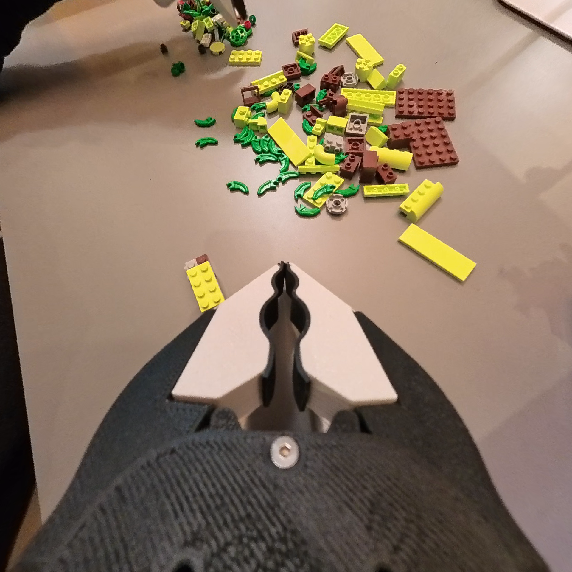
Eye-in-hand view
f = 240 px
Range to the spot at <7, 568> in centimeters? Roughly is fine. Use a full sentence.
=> The range from the camera to the spot at <7, 568> is 16 cm.
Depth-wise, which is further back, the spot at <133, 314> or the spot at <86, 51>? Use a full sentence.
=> Depth comparison of the spot at <133, 314> and the spot at <86, 51>: the farther is the spot at <86, 51>.
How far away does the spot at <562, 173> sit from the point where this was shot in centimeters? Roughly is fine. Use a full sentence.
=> The depth of the spot at <562, 173> is 18 cm.
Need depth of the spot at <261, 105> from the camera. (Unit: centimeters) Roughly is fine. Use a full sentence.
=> The distance between the camera and the spot at <261, 105> comes out to 22 cm.
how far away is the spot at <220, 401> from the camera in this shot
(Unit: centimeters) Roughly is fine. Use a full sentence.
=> In this image, the depth of the spot at <220, 401> is roughly 6 cm.
